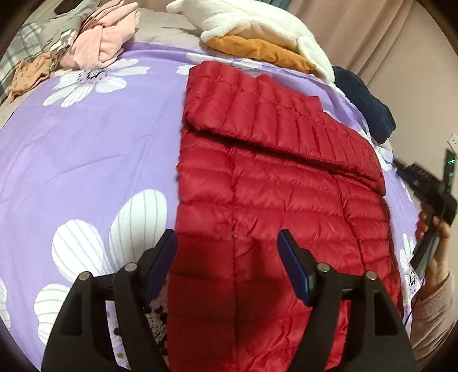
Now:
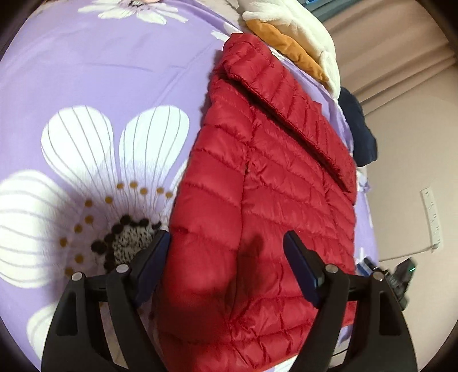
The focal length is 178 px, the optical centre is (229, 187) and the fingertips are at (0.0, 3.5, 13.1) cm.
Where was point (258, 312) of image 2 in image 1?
[264, 365]
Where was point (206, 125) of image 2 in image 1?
[181, 201]
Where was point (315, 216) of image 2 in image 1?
[328, 249]
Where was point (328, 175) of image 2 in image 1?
[344, 182]
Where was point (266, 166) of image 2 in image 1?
[256, 220]
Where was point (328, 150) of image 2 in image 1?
[336, 155]
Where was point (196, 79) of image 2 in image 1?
[166, 141]
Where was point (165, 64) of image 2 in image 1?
[132, 139]
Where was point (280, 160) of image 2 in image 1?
[274, 203]
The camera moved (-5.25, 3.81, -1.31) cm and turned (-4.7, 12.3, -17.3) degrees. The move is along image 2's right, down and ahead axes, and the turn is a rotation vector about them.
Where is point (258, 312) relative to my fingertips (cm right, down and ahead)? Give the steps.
In image 1: (264, 365)
Lens distortion: too large to triangulate
Depth ≈ 9.7 cm
Right of the camera ≈ 1.9 cm
Down from the camera ≈ 8.4 cm
Offset = (right, down, depth) − fingertips = (1.9, 8.4, 9.7) − (0.0, 3.5, 13.1) = (1.9, 4.9, -3.4) cm
Between the fingers? no
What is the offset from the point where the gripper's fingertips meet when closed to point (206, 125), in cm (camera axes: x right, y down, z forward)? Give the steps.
In image 1: (181, 201)
Lens distortion: small
With the camera's turn undone = (181, 201) rotated by (4.7, -12.3, 17.3) degrees = (137, 165)
Disparity in x = 137 − 206 = -69 px
Pixels from centre = 137 − 229 = -92 px
Depth = (focal length × move right − pixels from centre × move ahead) / disparity = (178 × (-5.25) − (-92) × (-1.31)) / (-69) = (-934.5 − 120.52) / (-69) = -1055.02 / (-69) = 15.3 cm
Right of the camera ≈ -2.1 cm
Down from the camera ≈ -5.7 cm
Offset = (right, down, depth) − fingertips = (-2.1, -5.7, 15.3) − (0.0, 3.5, 13.1) = (-2.1, -9.2, 2.2) cm
Between the fingers? no
